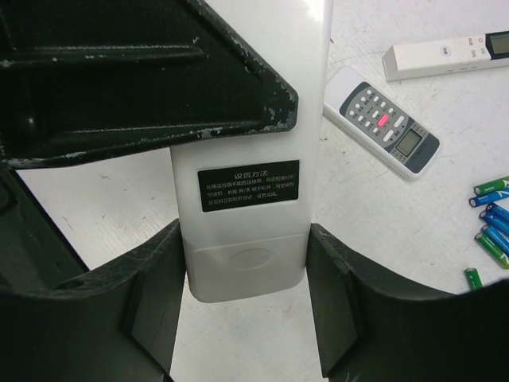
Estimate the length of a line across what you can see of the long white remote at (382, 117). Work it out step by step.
Physical span ≈ 5.3 cm
Edges: (361, 144), (394, 103)
Span in the image = √((394 - 361)² + (144 - 103)²) = 53 px
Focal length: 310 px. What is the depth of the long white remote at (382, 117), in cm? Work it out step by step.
Distance = focal length · physical span / span in the image = 310 · 5.3 / 53 = 31.0 cm
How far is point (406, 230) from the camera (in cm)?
31.7
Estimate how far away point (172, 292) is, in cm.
7.9
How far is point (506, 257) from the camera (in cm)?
30.8
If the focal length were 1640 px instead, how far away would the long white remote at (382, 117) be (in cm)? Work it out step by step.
Distance = focal length · physical span / span in the image = 1640 · 5.3 / 53 = 164.0 cm
